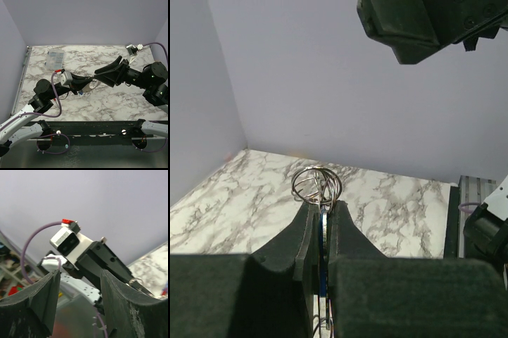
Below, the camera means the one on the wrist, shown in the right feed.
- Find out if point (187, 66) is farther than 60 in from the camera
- no
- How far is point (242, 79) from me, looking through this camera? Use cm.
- ~87.9 cm
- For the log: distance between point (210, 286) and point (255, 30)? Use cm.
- ~87.1 cm
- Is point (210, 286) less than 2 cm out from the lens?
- no
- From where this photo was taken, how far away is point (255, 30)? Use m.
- ~0.772 m
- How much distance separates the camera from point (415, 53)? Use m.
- ~0.147 m
